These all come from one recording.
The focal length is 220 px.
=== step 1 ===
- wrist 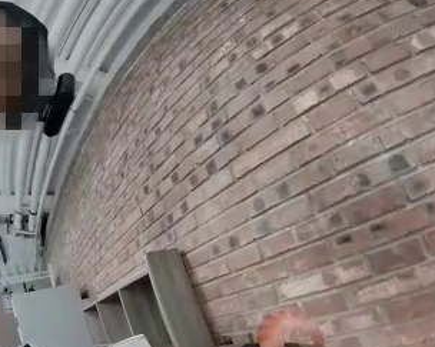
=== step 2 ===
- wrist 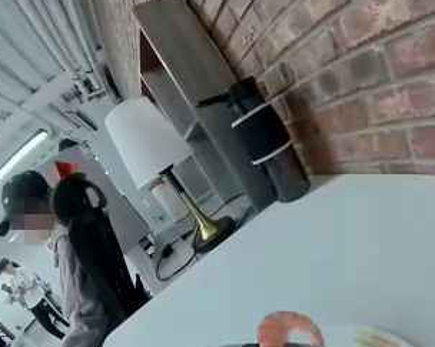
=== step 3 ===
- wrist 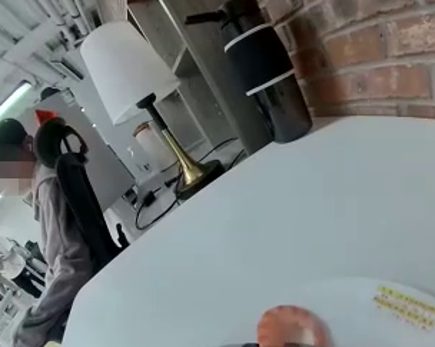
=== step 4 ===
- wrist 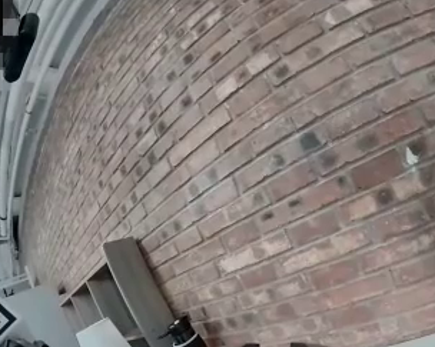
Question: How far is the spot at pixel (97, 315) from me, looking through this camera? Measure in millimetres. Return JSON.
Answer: {"value_mm": 932}

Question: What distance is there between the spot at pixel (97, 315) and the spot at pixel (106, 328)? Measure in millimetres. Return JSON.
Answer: {"value_mm": 579}

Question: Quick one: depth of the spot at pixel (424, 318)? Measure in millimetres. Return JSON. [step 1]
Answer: {"value_mm": 237}

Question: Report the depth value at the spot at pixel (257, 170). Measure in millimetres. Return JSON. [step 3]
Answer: {"value_mm": 351}

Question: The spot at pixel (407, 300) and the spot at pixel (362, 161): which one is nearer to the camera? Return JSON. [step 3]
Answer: {"value": "spot at pixel (407, 300)"}

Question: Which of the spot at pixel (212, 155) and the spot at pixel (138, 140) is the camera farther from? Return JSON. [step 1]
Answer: {"value": "spot at pixel (138, 140)"}

